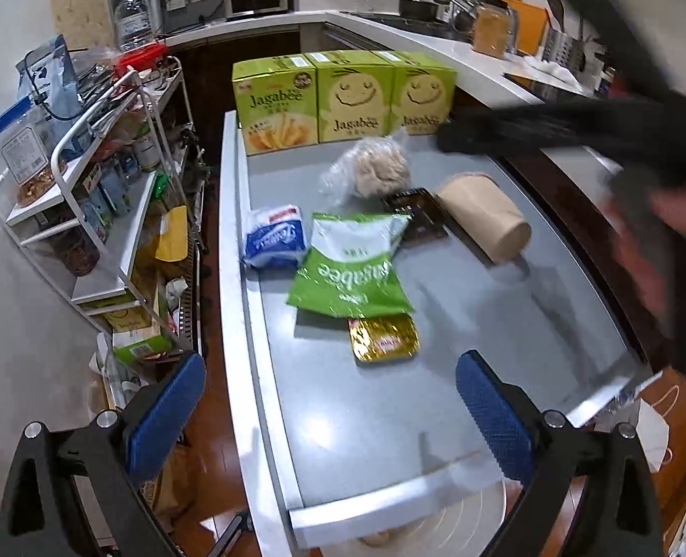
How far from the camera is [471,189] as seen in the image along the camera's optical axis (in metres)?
0.276

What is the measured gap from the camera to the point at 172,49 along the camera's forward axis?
852mm

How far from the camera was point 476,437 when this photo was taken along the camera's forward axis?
0.185m

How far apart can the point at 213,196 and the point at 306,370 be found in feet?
4.507

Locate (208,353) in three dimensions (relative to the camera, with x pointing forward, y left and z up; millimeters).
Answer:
(935, 446, -252)

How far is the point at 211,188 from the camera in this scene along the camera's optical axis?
1389mm

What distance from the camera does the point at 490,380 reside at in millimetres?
89

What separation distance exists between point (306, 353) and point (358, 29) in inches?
34.04

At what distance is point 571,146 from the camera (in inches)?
3.07

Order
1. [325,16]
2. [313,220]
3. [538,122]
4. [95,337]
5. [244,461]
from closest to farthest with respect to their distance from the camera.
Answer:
1. [538,122]
2. [244,461]
3. [313,220]
4. [95,337]
5. [325,16]

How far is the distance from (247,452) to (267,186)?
0.279 metres

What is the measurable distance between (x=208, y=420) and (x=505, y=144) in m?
0.982

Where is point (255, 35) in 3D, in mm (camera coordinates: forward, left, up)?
(937, 351, 1006)

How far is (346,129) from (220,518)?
992 millimetres

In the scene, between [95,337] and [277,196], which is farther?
[95,337]

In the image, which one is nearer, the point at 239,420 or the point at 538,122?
the point at 538,122

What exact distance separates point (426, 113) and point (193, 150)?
110.6 centimetres

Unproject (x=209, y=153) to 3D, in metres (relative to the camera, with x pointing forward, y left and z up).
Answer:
(1.346, 0.667, 0.627)

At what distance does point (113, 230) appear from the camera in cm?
59.0

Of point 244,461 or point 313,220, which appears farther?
point 313,220

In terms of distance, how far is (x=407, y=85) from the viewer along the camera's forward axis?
1.144 feet

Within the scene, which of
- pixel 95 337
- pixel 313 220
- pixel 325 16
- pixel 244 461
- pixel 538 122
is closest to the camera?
pixel 538 122

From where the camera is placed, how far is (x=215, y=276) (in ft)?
3.663
